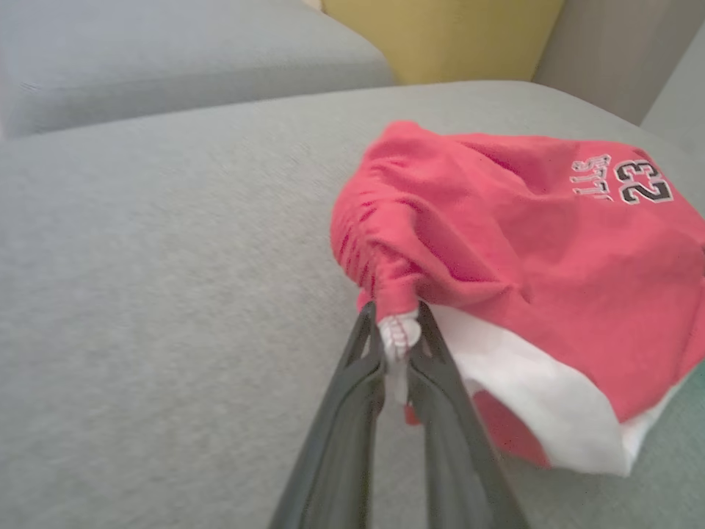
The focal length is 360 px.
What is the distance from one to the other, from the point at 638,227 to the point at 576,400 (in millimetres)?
121

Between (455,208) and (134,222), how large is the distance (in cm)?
17.0

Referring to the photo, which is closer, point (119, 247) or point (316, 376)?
point (316, 376)

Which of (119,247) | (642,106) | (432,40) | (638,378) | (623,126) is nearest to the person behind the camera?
(638,378)

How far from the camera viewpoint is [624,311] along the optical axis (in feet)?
0.505

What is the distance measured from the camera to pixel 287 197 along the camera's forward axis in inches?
8.82

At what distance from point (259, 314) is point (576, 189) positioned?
233 mm

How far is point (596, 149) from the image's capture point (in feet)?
0.844

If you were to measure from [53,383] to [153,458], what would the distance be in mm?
49

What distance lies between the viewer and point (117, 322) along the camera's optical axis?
0.515ft

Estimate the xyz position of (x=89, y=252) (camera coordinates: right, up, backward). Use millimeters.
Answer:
(-125, 6, -183)

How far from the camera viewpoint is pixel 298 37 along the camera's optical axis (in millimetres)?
580

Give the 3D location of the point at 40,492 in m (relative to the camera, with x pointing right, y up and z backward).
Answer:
(-0.097, -0.071, -0.114)

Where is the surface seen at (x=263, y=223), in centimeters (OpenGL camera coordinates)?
(-4.8, 2.2, -20.6)

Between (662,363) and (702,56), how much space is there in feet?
3.219

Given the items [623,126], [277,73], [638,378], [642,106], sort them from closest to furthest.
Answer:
[638,378] < [623,126] < [277,73] < [642,106]

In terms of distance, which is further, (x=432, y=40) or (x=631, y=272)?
(x=432, y=40)

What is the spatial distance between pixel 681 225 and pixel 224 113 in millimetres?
353

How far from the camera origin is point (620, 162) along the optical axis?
0.800 feet

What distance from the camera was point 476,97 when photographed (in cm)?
41.6

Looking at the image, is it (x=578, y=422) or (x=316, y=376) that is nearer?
(x=578, y=422)

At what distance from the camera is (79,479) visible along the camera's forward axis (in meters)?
0.117

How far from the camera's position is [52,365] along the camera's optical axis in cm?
14.2
